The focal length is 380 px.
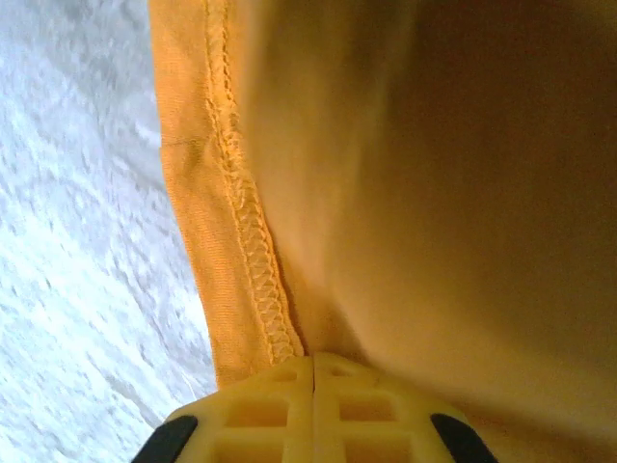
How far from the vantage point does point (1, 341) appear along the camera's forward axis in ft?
0.39

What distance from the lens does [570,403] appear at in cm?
8.4

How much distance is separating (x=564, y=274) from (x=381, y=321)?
0.138ft

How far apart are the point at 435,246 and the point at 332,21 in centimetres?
5.8

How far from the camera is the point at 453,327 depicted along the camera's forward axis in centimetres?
8.9

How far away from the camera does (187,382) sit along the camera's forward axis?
0.10 m

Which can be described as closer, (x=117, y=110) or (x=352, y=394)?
(x=352, y=394)

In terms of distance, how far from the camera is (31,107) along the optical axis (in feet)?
0.35

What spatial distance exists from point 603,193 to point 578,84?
0.02m

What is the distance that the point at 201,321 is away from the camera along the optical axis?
10.2cm

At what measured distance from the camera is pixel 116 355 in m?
0.11

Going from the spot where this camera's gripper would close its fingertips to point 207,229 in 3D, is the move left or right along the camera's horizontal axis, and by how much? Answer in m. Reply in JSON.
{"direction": "left", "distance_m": 0.027}

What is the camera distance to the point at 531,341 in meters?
0.09

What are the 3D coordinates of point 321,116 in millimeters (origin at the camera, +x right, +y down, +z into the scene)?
(3, -28, 90)

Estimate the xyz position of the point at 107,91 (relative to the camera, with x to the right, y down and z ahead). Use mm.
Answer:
(-55, -38, 101)

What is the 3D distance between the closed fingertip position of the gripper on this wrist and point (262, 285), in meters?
0.03

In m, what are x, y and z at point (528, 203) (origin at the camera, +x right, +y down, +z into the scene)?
(0.049, -0.006, 0.083)

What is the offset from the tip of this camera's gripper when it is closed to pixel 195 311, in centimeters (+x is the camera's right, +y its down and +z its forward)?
(-3.2, -1.4, 0.9)

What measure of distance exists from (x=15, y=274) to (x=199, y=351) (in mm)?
65

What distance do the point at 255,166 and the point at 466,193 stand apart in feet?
0.17

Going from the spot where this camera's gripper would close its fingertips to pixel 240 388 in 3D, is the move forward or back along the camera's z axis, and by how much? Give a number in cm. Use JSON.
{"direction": "back", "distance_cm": 2.0}

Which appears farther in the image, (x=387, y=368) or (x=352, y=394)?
(x=387, y=368)

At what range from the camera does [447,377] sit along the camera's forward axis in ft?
0.29

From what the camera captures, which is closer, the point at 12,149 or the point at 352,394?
the point at 352,394

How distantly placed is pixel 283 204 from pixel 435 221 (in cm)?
3.7
